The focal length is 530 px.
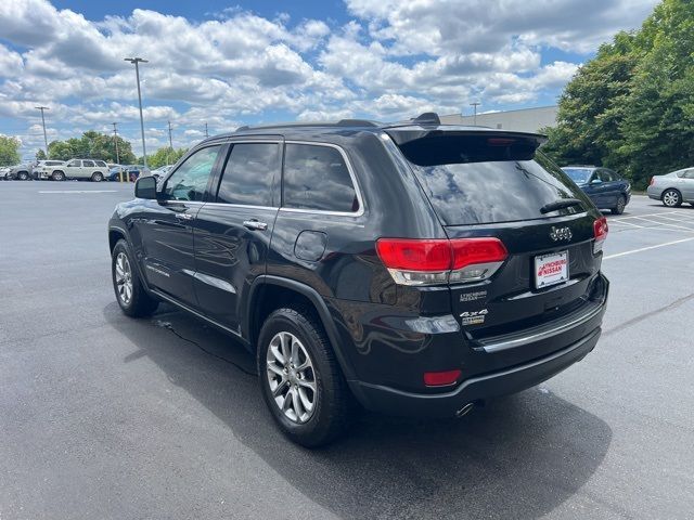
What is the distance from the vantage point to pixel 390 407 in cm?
261

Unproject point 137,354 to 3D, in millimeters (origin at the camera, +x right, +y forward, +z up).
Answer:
(-1754, 4445, -793)

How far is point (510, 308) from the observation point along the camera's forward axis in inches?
104

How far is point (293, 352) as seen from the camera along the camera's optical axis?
3.09 m

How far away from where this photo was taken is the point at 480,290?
2.52m

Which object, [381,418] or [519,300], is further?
[381,418]

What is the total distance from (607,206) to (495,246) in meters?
15.6

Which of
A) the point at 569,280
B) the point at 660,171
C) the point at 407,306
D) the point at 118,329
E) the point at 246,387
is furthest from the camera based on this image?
the point at 660,171

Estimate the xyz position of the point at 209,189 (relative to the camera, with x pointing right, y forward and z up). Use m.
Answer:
(-1.02, 3.96, 0.53)

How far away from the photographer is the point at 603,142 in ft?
111

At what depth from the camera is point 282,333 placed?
3.11m

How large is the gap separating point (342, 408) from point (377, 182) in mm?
1210

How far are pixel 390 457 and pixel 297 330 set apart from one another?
885mm

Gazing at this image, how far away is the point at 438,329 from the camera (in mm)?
2434

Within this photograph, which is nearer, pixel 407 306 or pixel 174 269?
pixel 407 306

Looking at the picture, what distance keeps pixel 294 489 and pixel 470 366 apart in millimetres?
1080

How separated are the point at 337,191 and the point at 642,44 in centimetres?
4750

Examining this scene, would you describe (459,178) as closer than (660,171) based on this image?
Yes

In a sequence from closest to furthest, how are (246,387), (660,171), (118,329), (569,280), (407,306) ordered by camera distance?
(407,306), (569,280), (246,387), (118,329), (660,171)

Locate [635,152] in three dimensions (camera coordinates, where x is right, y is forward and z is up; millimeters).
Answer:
(16770, 30859, 6261)

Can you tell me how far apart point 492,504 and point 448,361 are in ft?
2.50

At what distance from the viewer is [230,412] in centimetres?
347

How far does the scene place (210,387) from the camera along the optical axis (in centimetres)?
383
